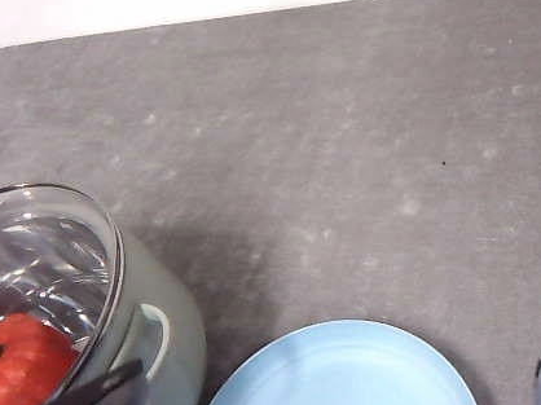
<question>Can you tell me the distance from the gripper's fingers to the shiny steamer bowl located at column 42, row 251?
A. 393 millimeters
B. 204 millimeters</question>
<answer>A</answer>
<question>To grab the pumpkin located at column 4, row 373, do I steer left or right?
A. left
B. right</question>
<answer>A</answer>
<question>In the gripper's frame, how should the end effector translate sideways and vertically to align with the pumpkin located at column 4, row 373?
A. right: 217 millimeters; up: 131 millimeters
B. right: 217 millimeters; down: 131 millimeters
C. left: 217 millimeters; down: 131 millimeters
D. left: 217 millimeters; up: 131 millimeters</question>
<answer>C</answer>
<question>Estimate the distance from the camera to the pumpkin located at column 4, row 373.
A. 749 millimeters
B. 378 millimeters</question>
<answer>B</answer>
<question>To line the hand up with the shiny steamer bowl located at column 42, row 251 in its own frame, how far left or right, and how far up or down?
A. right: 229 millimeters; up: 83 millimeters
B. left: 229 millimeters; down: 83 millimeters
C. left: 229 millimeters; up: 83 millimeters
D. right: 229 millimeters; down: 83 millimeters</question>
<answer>B</answer>
